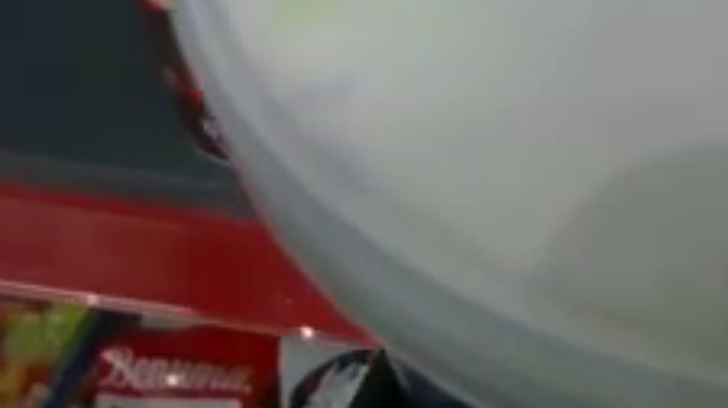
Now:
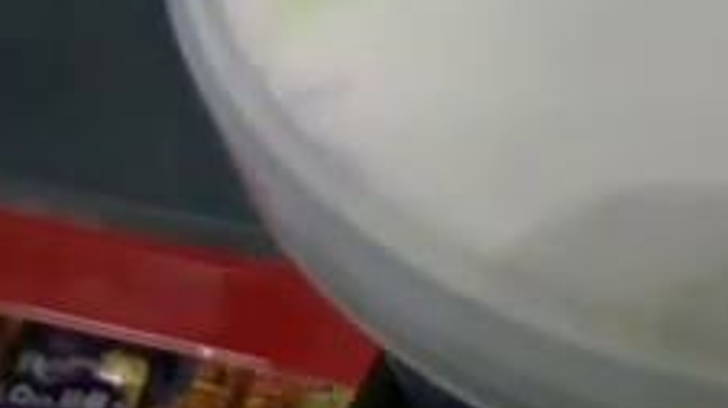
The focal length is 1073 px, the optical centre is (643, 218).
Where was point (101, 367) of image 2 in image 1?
out of view
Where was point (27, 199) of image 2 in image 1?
out of view
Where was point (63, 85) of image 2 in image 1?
out of view
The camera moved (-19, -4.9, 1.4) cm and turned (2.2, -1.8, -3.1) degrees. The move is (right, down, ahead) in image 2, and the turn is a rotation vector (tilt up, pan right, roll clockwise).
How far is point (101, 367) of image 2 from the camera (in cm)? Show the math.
Match in image 1: out of view, so can't triangulate
Depth by eye ≈ 77.4 cm
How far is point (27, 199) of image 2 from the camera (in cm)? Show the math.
Match in image 1: out of view, so can't triangulate
Depth by eye ≈ 36.5 cm
